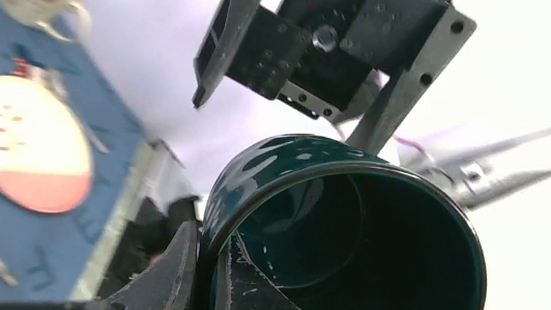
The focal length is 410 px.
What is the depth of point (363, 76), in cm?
27.0
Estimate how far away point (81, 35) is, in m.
0.80
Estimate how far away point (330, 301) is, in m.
0.17
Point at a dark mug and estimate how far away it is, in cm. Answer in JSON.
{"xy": [347, 230], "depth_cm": 18.3}
